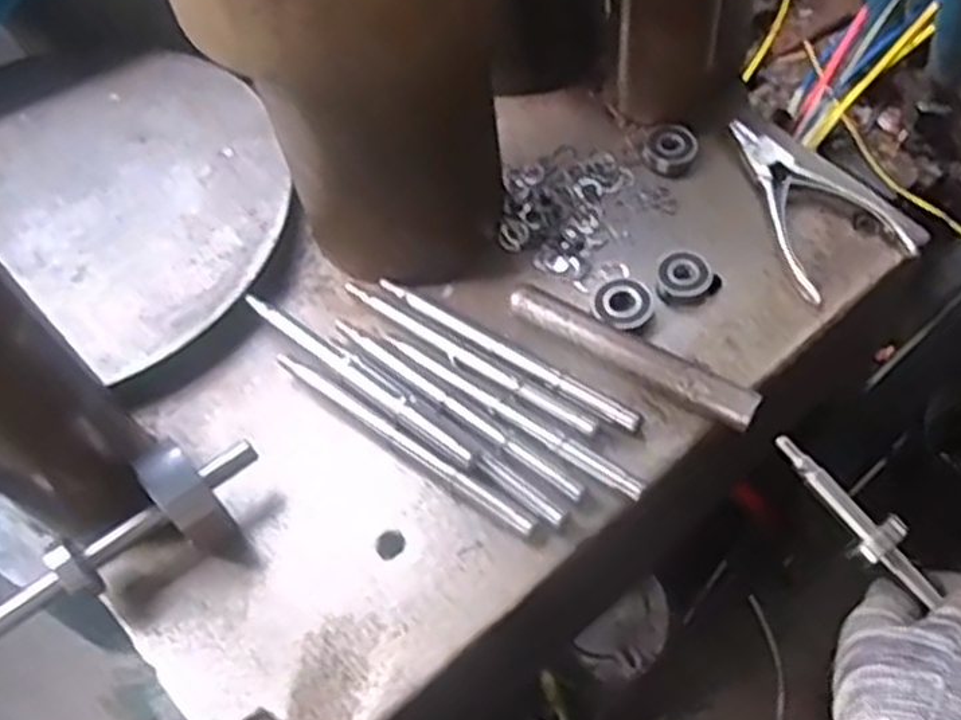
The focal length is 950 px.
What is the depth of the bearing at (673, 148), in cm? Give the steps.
Opposite edges: (641, 152), (698, 152)
Actual size parallel to the image plane ≈ 3.4 cm
Size in the image = 698 - 641 = 57 px
Distance = focal length * actual size / size in the image = 950 * 3.4 / 57 = 56.7 cm
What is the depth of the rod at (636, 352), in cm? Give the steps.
Opposite edges: (510, 301), (755, 416)
Actual size parallel to the image plane ≈ 14.0 cm
Size in the image = sqrt((755 - 510)^2 + (416 - 301)^2) = 271 px
Distance = focal length * actual size / size in the image = 950 * 14.0 / 271 = 49.1 cm
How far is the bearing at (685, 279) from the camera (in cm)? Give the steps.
Opposite edges: (657, 278), (720, 279)
Actual size parallel to the image plane ≈ 3.5 cm
Size in the image = sqrt((720 - 657)^2 + (279 - 278)^2) = 63 px
Distance = focal length * actual size / size in the image = 950 * 3.5 / 63 = 52.8 cm
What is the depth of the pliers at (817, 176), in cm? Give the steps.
Opposite edges: (730, 120), (821, 303)
Actual size parallel to the image plane ≈ 11.8 cm
Size in the image = sqrt((821 - 730)^2 + (303 - 120)^2) = 204 px
Distance = focal length * actual size / size in the image = 950 * 11.8 / 204 = 55.0 cm
